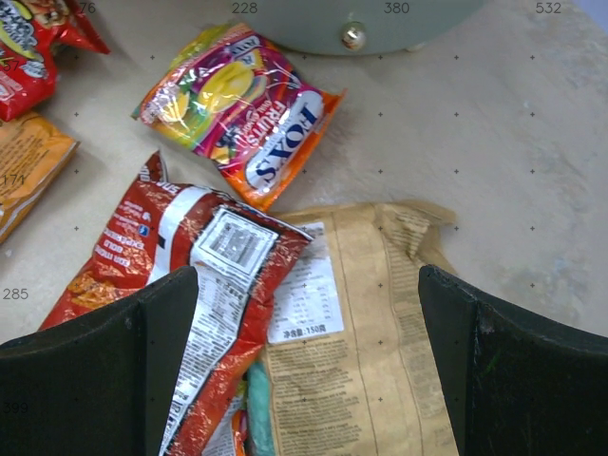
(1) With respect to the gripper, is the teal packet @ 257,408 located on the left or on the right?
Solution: left
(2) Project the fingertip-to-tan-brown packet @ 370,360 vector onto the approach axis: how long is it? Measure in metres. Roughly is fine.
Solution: 0.02 meters
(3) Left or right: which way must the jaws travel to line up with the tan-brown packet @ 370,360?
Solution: right
